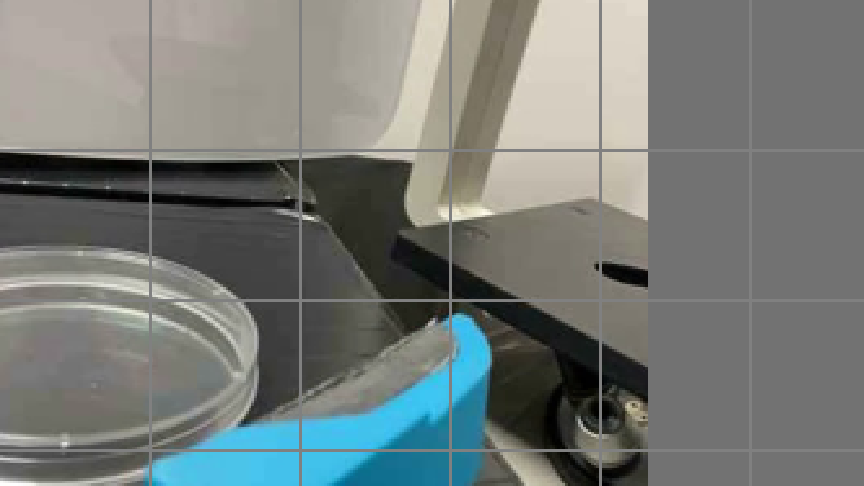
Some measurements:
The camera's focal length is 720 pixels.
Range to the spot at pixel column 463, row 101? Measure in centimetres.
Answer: ~26.3 cm
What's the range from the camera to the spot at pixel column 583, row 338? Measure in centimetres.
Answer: ~17.6 cm
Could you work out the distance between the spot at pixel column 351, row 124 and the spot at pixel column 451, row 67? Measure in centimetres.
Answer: ~5.7 cm
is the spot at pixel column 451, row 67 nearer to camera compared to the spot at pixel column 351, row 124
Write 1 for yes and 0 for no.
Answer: 1
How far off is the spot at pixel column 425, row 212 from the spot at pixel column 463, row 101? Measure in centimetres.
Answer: ~4.3 cm
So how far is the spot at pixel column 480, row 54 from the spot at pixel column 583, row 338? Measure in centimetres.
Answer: ~12.6 cm
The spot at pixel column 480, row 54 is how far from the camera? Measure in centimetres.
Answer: ~26.2 cm
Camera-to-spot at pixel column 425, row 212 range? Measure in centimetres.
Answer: ~27.1 cm
